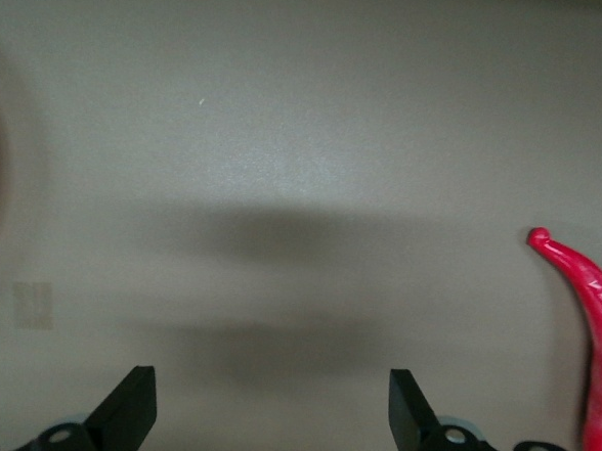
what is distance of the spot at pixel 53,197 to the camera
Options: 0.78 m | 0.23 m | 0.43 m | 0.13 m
0.23 m
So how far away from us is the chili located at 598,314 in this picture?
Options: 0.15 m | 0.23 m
0.23 m
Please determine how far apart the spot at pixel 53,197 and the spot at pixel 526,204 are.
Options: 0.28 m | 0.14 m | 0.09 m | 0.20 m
0.28 m
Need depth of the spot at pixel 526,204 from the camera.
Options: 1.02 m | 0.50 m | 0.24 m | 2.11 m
0.24 m
